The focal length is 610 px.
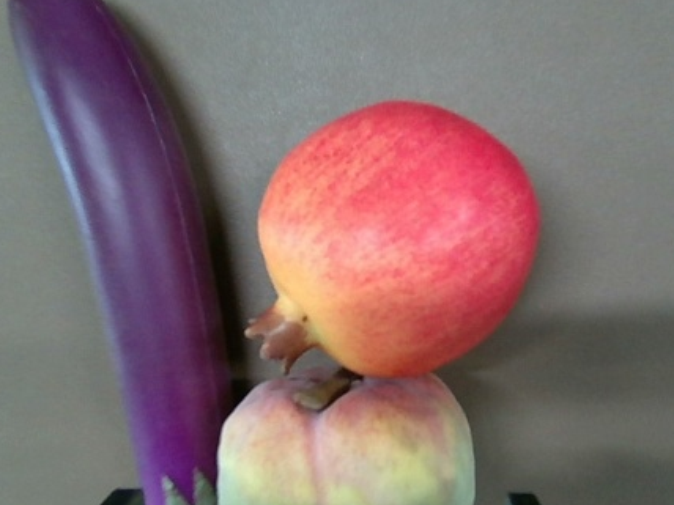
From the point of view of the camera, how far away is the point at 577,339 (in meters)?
0.203

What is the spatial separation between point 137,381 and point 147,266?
0.036 meters

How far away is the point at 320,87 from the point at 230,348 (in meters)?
0.100

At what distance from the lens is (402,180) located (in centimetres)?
13.9

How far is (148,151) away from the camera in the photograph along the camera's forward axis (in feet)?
0.642

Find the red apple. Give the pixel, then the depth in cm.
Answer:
(399, 236), 13.7 cm

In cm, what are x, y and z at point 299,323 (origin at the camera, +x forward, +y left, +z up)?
(15.8, 0.9, -1.8)

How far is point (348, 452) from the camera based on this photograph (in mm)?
149

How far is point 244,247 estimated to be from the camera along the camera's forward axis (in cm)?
22.6

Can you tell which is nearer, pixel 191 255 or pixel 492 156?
pixel 492 156

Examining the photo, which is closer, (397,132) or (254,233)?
(397,132)

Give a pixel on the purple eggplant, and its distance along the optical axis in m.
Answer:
(131, 252), 0.191 m

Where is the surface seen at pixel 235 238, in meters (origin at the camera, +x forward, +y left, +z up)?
(0.227, 0.037, 0.005)

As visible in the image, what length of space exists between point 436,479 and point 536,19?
5.91 inches

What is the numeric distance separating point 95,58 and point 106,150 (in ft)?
0.097

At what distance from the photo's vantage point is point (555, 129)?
0.202 m

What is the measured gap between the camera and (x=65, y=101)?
0.194 metres

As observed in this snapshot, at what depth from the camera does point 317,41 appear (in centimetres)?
21.8

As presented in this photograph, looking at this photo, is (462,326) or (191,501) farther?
(191,501)
